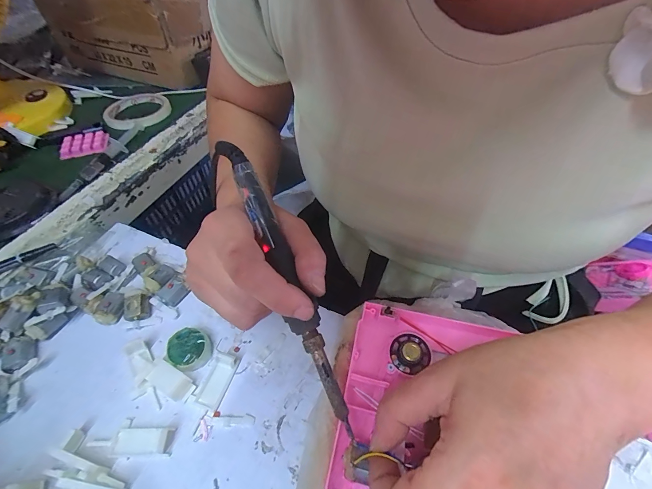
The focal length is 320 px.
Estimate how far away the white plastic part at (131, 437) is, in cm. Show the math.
Edges: (86, 443), (172, 442)
Real size ≈ 6.3 cm
Size in the image = √((172 - 86)² + (443 - 442)²) = 86 px
Distance from the camera = focal length × real size / size in the image = 320 × 6.3 / 86 = 23.4 cm
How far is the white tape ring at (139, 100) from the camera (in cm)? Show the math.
Edges: (105, 123), (170, 102)
Real size ≈ 11.1 cm
Size in the image = √((170 - 105)² + (123 - 102)²) = 68 px
Distance from the camera = focal length × real size / size in the image = 320 × 11.1 / 68 = 52.2 cm
